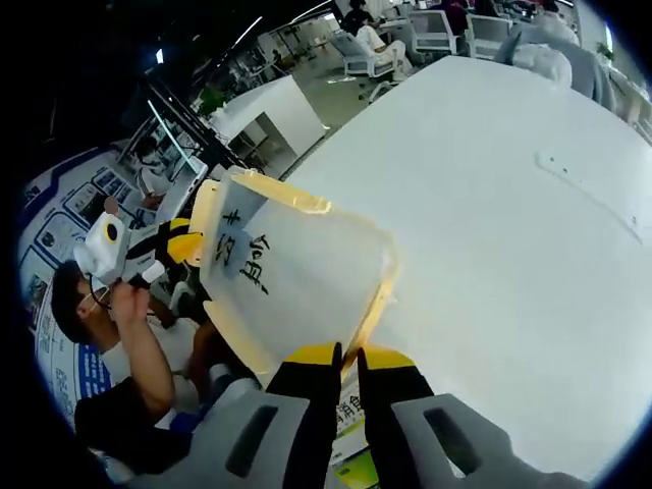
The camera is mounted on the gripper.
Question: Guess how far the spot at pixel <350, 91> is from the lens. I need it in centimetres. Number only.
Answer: 220.5

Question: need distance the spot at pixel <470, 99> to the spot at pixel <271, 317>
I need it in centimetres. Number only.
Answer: 48.0

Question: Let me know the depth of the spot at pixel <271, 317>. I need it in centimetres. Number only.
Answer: 16.7

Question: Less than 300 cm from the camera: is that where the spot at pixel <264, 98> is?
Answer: yes

